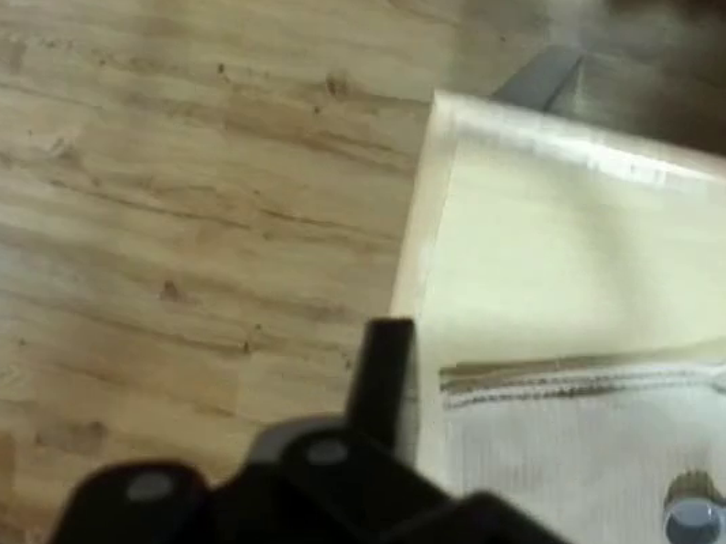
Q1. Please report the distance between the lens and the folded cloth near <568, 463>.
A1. About 0.68 m.

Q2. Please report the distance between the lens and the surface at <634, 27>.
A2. About 1.39 m.

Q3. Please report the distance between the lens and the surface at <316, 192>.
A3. About 1.59 m.

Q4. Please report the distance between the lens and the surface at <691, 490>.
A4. About 0.66 m.

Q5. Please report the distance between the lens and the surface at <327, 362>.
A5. About 1.68 m.

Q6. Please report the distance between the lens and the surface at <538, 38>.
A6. About 1.43 m.

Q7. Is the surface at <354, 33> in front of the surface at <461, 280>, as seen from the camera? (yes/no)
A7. No.

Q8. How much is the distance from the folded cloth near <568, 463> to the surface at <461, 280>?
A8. About 0.15 m.

